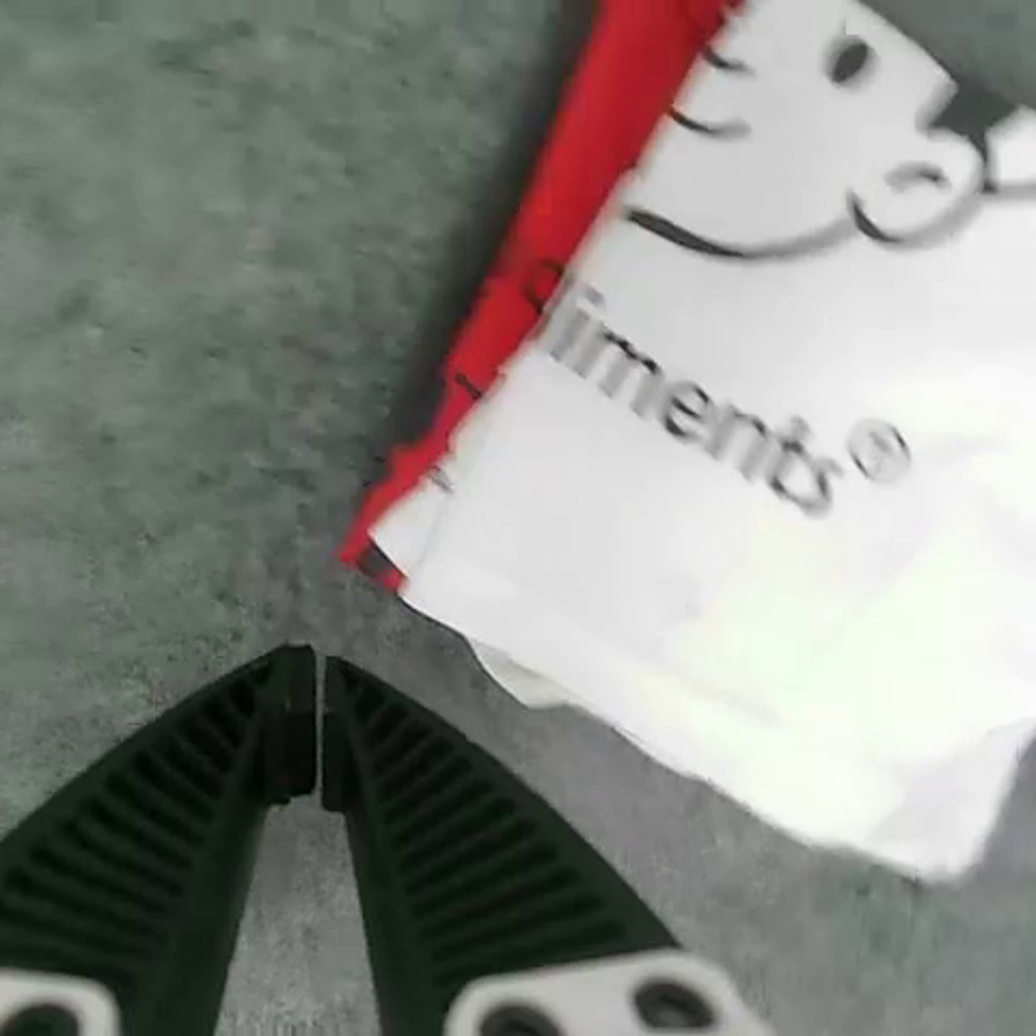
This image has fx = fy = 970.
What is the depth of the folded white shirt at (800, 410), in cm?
20.9
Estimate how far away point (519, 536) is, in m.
0.220
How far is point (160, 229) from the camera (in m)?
0.246
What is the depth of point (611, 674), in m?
0.220
